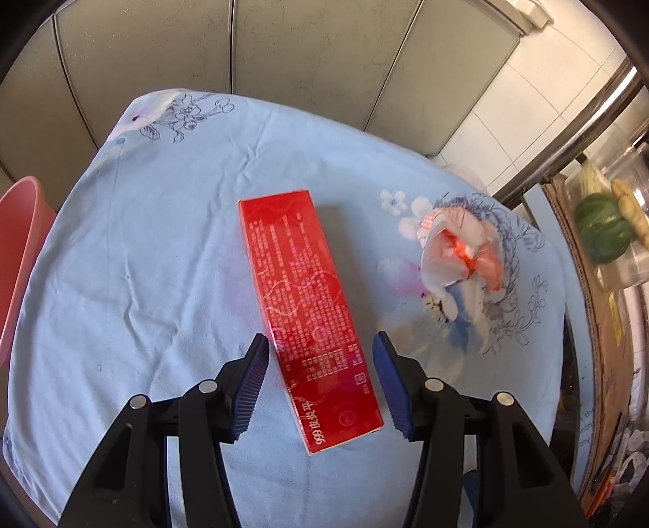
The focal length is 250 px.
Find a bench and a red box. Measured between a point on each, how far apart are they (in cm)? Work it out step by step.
Bench: pixel (134, 293), depth: about 12.0 cm
Red box: pixel (304, 309), depth: about 11.7 cm
Offset in the image plane: about 10.6 cm
Depth offset = 12.0 - 11.7 = 0.3 cm
Straight-line distance = sqrt(offset in the image plane^2 + depth offset^2) = sqrt(10.6^2 + 0.3^2) = 10.6 cm
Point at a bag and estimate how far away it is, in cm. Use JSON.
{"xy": [463, 256], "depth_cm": 14.7}
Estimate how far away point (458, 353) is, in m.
0.153
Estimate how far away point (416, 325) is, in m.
0.153
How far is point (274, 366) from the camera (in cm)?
12.7
